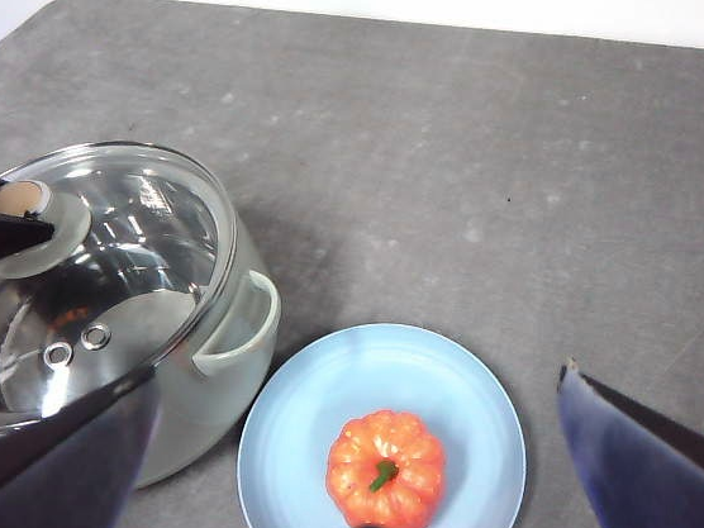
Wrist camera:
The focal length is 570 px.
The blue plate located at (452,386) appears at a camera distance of 43.4 cm.
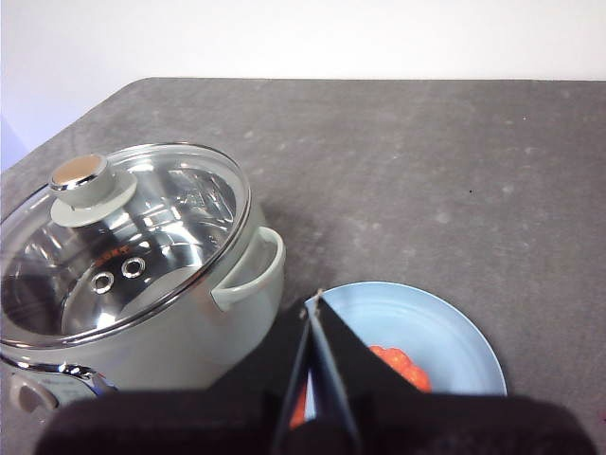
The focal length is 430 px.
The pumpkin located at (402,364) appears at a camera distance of 31.0 cm.
